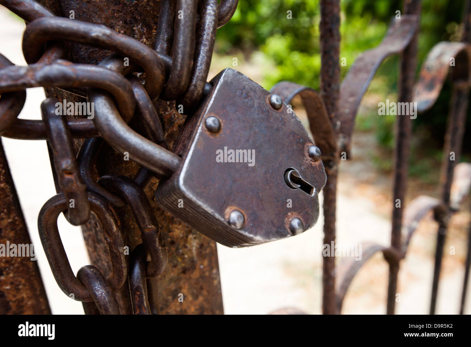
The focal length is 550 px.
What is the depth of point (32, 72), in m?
0.182
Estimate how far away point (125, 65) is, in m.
0.197
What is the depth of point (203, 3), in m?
0.208
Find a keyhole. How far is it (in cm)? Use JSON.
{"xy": [297, 181], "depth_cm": 22.5}
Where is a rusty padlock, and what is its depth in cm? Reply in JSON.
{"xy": [244, 167], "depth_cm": 21.0}
